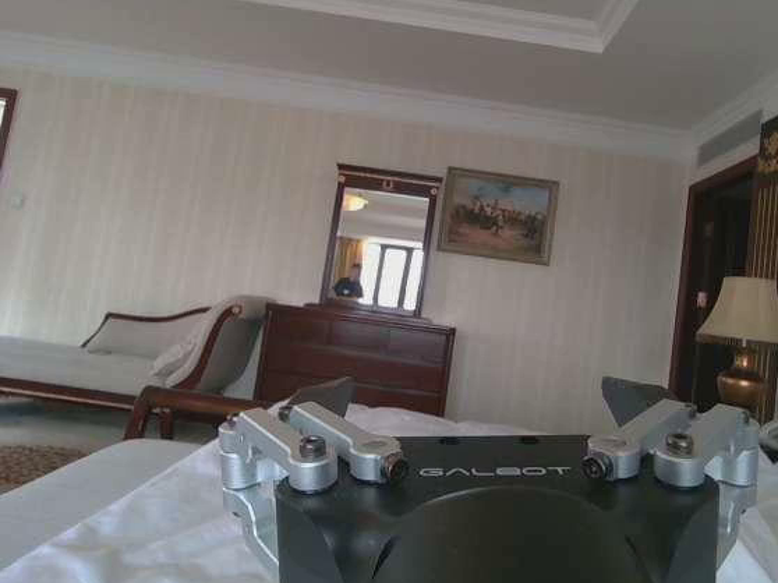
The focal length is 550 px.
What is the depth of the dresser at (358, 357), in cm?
333.5
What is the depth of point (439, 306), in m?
3.876
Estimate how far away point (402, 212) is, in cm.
388.5
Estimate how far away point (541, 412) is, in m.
3.834
